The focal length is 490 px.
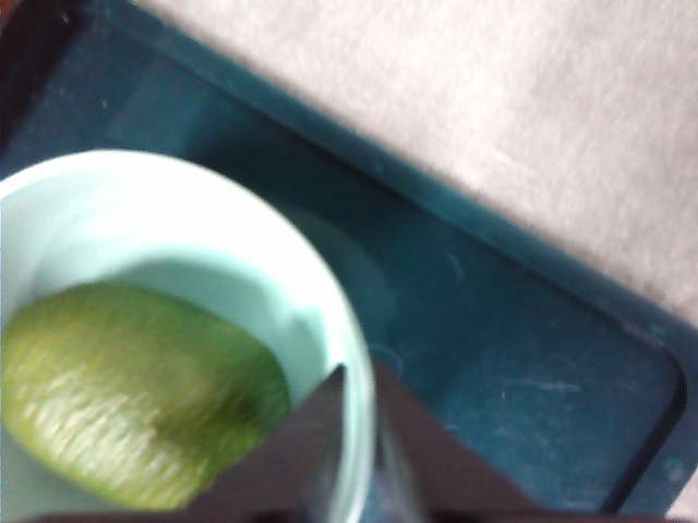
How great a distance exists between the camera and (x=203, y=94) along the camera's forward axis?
16.4cm

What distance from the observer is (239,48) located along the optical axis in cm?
16.5

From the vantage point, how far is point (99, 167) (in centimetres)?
10.7

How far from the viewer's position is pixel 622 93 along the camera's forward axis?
0.15 m

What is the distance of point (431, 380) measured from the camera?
0.16 meters

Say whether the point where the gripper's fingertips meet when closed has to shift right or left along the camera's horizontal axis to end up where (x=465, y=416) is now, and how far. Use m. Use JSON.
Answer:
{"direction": "right", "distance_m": 0.033}

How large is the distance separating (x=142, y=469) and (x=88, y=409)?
18 mm

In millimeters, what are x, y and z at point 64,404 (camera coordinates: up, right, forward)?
(-33, -67, 113)

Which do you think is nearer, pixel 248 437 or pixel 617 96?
pixel 248 437

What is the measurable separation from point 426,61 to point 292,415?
0.391 ft

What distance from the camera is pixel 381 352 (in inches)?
6.26

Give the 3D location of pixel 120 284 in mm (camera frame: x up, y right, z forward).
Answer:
(-6, -61, 127)

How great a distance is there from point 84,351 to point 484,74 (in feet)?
0.45

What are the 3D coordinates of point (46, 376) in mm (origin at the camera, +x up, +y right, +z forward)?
(-27, -72, 115)

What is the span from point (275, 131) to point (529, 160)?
0.269ft

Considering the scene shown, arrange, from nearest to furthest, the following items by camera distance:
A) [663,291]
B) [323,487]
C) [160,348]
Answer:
[323,487], [160,348], [663,291]

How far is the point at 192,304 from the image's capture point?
130 mm

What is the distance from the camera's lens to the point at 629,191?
0.500 feet

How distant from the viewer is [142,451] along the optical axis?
0.370ft

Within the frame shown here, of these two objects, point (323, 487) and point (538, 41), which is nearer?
point (323, 487)

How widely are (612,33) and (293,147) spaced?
0.346ft

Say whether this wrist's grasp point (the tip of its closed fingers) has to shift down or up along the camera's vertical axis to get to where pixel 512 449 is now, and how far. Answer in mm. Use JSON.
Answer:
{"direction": "down", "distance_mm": 30}

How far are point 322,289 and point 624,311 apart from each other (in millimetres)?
98

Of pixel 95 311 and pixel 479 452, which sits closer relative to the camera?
pixel 95 311

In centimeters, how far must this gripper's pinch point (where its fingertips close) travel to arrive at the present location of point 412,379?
4.0

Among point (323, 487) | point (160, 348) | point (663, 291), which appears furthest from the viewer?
point (663, 291)

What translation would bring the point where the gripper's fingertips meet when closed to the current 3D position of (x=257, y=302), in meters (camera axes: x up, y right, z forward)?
(0.019, -0.027, 0.006)
